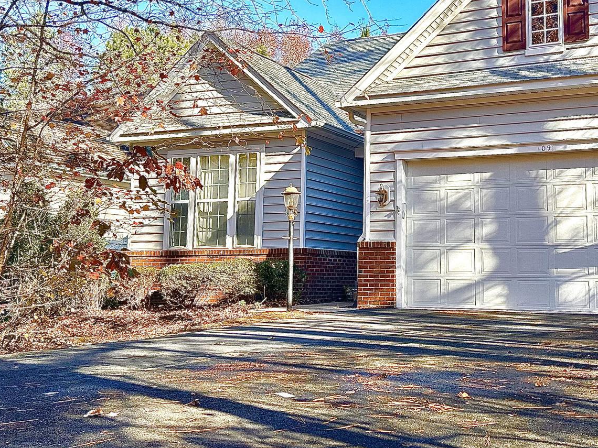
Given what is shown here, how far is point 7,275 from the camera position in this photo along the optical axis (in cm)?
847

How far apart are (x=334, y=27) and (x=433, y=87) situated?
6.05 metres

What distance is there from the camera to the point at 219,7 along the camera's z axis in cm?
577

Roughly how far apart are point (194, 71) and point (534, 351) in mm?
4896

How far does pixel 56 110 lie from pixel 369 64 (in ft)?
37.2

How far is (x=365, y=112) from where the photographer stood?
1189 cm

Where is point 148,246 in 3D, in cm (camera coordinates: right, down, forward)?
(-304, 44, 1550)

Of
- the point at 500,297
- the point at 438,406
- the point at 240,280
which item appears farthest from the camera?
the point at 240,280

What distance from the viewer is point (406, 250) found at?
38.0 ft

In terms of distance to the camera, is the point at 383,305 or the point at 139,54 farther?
the point at 383,305

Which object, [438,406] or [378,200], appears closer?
[438,406]

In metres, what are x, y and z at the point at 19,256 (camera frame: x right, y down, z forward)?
(-3.96, 0.44, 11.07)

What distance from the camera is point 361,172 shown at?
621 inches

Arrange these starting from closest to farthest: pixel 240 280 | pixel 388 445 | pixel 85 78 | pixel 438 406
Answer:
pixel 388 445
pixel 438 406
pixel 85 78
pixel 240 280

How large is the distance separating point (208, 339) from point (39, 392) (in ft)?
9.90

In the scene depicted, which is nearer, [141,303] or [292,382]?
[292,382]

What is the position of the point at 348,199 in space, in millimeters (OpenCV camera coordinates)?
(1055, -524, 15359)

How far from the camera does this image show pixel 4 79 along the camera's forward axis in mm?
8050

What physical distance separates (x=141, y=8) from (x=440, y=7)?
6.63 m

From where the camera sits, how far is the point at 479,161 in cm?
1110

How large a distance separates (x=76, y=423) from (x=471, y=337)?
4651 mm

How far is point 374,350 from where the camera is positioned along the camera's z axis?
668 cm

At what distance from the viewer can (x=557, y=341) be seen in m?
7.03
